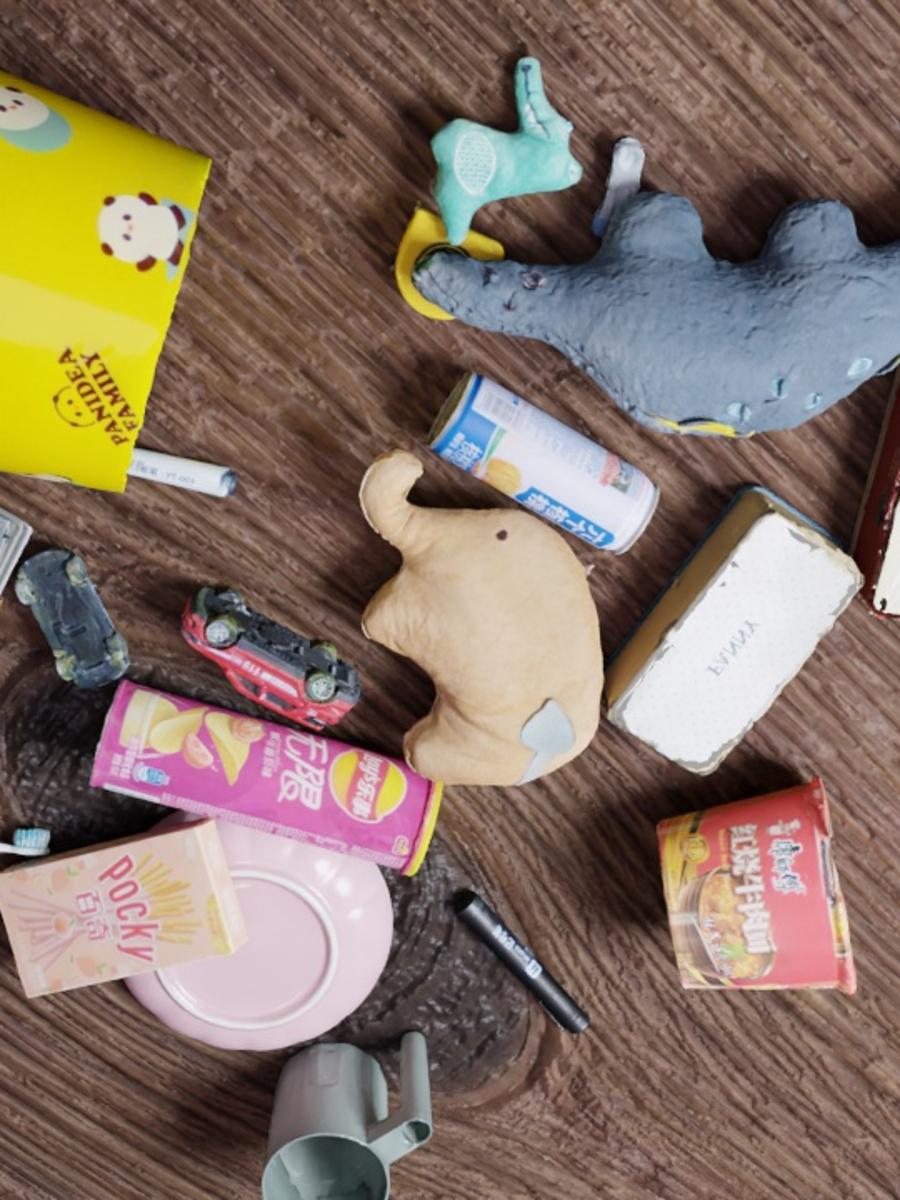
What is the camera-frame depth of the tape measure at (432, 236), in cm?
87.8
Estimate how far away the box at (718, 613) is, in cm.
94.8
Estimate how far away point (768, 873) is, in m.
0.924
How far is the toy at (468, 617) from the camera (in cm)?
92.4
